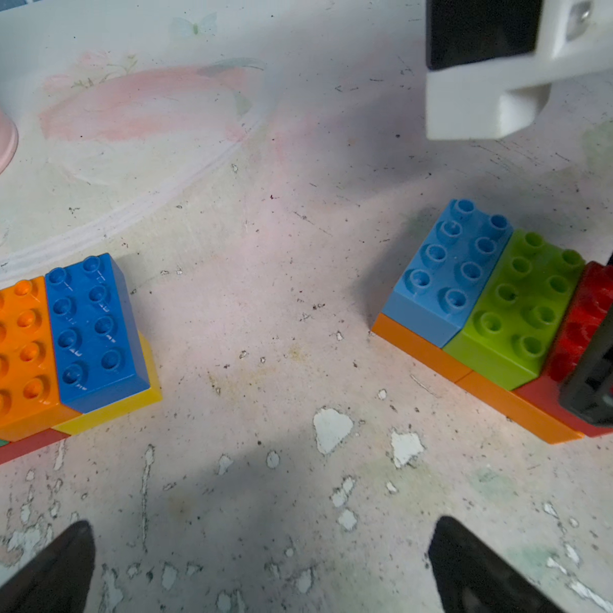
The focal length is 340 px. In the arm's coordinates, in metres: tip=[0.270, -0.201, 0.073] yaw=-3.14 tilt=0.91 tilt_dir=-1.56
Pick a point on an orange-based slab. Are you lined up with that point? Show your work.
Orange-based slab: pixel (489, 297)
Going straight down, the gripper lands at: (265, 515)
Gap right in the picture ≈ 0.094 m
Gap up in the picture ≈ 0.077 m
Picture right, in the arm's axes = (cos(yaw), sin(yaw)) = (cos(-3.14), sin(-3.14)) = (-1.000, -0.002)
Picture up, in the arm's axes = (-sin(yaw), cos(yaw)) = (0.002, -1.000)
Move = gap right · picture right + gap up · picture up = 0.094 · (-1.000, -0.002) + 0.077 · (0.002, -1.000) = (-0.094, -0.077) m
Goal = tip + move = (0.270, -0.201) + (-0.094, -0.077) = (0.176, -0.278) m
Distance to move = √((-0.094)² + (-0.077)²) = 0.122 m
Lined up (within 0.02 m)? 0.122 ≥ 0.02, so no
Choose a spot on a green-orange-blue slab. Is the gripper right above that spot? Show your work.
Green-orange-blue slab: pixel (17, 350)
Going straight down, the gripper lands at: (265, 515)
Gap right in the picture ≈ -0.107 m
Gap up in the picture ≈ 0.061 m
Picture right, in the arm's axes = (cos(yaw), sin(yaw)) = (cos(-3.14), sin(-3.14)) = (-1.000, -0.002)
Picture up, in the arm's axes = (-sin(yaw), cos(yaw)) = (0.002, -1.000)
Move = gap right · picture right + gap up · picture up = -0.107 · (-1.000, -0.002) + 0.061 · (0.002, -1.000) = (0.107, -0.061) m
Goal = tip + move = (0.270, -0.201) + (0.107, -0.061) = (0.377, -0.262) m
Distance to move = √(0.107² + (-0.061)²) = 0.123 m
Lined up (within 0.02 m)? 0.123 ≥ 0.02, so no
